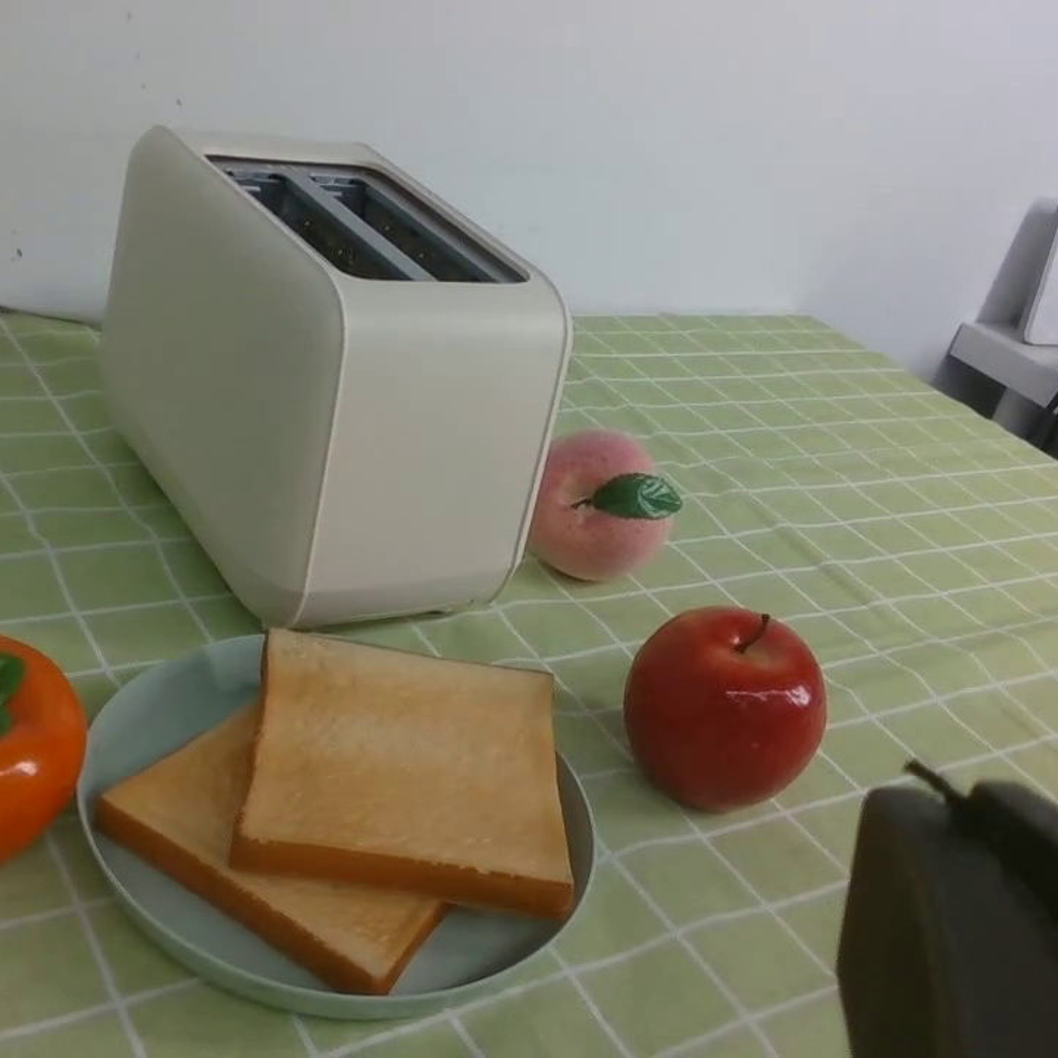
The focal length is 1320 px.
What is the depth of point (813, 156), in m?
1.107
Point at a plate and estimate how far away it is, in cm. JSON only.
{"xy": [196, 688], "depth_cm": 51.3}
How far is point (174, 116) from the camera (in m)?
0.804
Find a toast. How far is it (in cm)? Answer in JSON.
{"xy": [404, 761], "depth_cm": 47.2}
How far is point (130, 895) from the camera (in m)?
0.420
